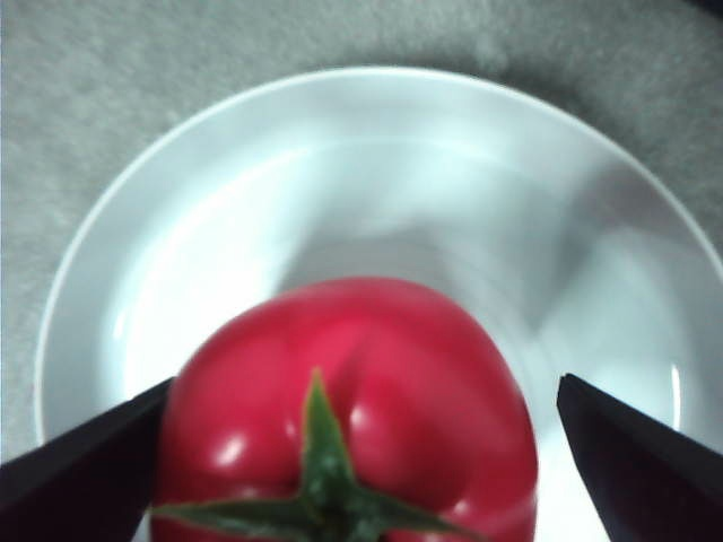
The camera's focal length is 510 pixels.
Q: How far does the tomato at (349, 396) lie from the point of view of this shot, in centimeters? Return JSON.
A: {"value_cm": 8}
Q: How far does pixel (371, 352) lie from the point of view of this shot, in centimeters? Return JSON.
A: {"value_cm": 8}
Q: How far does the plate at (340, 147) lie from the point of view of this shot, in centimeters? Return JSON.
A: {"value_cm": 13}
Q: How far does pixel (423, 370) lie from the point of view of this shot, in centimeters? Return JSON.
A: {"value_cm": 8}
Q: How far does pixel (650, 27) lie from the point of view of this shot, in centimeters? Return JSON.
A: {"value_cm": 13}
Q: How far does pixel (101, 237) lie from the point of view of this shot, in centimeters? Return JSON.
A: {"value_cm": 14}
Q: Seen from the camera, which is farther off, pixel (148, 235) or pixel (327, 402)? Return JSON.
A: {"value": "pixel (148, 235)"}
